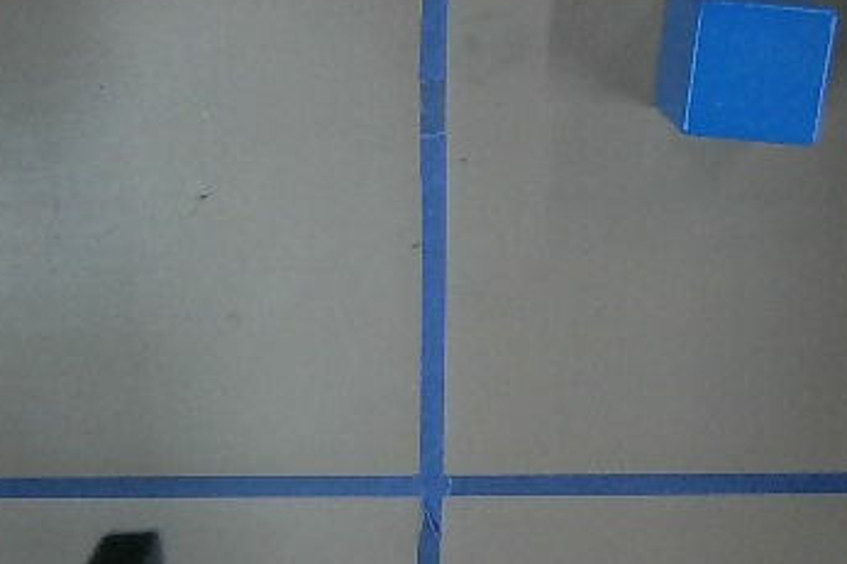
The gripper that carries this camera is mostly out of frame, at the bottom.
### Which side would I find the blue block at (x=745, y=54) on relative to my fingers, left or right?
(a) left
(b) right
b

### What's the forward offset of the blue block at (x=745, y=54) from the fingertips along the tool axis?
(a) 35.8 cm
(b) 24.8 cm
b

